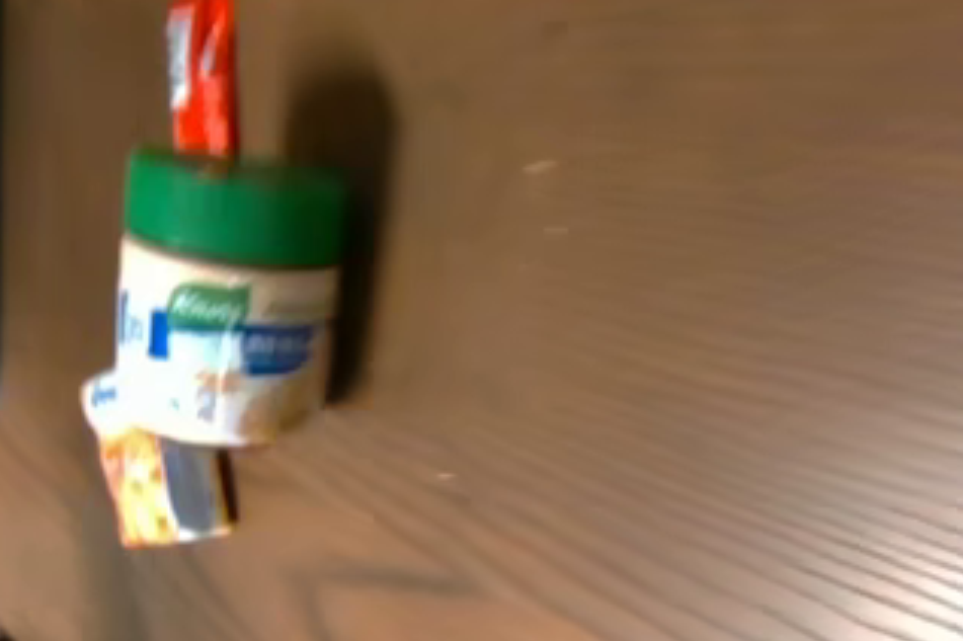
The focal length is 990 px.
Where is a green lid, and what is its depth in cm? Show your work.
Location: (241, 214)
Edge pixels: (125, 198), (342, 224)
Size in pixels = √((342 - 125)² + (224 - 198)²) = 219 px
True size ≈ 6.3 cm
Distance from the camera = focal length · true size / size in pixels = 990 · 6.3 / 219 = 28.5 cm
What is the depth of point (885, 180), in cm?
20.3
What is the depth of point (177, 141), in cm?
37.4
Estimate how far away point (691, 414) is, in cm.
24.4
